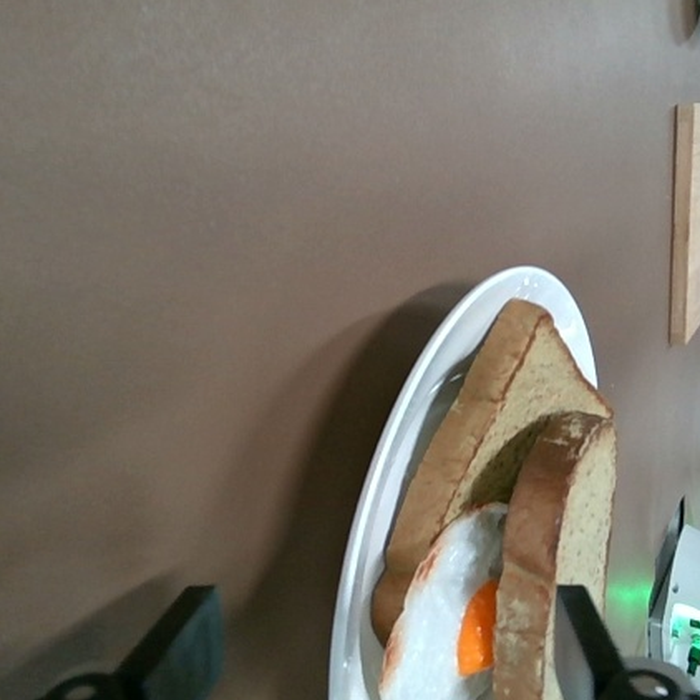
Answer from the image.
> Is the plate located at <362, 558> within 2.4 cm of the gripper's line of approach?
Yes
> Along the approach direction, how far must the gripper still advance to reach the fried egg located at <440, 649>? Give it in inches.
About 1.9 in
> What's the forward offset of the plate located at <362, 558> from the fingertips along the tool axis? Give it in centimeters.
About 0.6 cm
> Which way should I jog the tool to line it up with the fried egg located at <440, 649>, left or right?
Right
